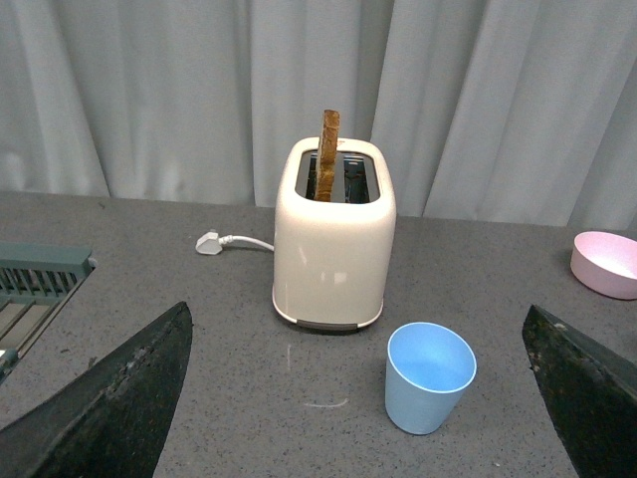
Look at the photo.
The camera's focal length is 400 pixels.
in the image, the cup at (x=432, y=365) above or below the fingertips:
below
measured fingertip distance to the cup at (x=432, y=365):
0.329 m
